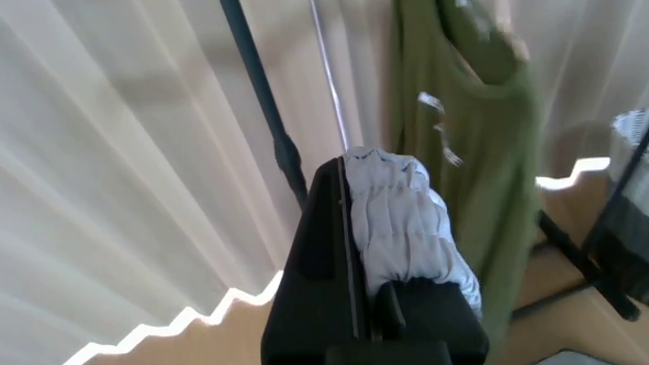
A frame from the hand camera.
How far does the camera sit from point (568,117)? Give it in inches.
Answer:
39.1 in
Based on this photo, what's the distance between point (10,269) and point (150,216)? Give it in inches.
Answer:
13.4 in
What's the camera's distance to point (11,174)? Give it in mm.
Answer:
651 mm
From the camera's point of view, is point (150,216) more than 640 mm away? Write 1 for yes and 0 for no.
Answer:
1
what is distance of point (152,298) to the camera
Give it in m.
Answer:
1.033 m
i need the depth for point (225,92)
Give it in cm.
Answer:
66.7 cm
